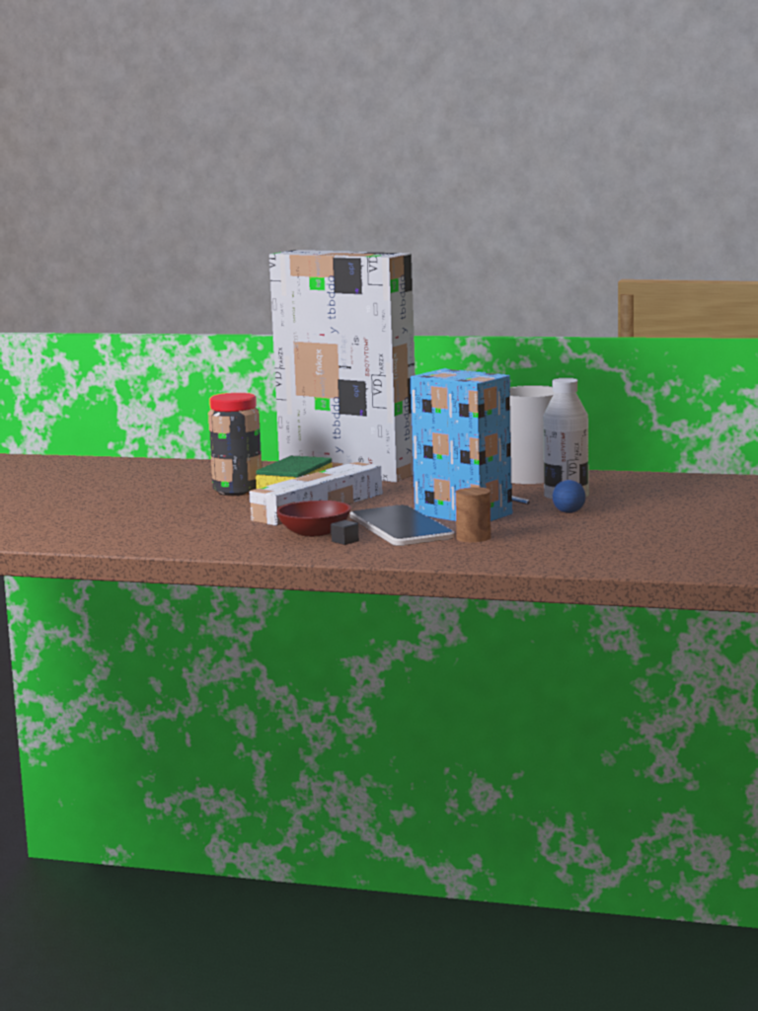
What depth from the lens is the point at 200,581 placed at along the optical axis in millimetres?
2040

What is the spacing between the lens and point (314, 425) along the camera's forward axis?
7.971 ft

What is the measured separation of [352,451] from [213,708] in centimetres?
73.7

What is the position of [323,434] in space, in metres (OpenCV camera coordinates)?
(-0.074, -0.094, 2.425)

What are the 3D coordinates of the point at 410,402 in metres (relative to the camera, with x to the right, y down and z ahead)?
(0.041, -0.135, 2.388)

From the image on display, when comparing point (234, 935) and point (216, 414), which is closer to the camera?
point (216, 414)

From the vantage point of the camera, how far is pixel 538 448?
2332 millimetres

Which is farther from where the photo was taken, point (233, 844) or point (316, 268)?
point (233, 844)

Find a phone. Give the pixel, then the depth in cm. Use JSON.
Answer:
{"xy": [402, 525], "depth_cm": 212.0}

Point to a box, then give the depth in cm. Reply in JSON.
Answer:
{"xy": [318, 488], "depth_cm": 222.1}

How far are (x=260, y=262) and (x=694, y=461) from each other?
316.4cm

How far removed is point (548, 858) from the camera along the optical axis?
287.1 centimetres

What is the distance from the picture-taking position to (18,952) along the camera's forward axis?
9.209 feet

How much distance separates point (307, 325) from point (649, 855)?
1.02 m

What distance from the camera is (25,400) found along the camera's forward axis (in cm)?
294.3

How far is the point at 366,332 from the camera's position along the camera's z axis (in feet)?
7.72

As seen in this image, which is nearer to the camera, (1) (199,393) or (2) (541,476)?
(2) (541,476)

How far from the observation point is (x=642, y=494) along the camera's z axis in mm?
2266

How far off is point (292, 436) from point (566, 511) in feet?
1.48
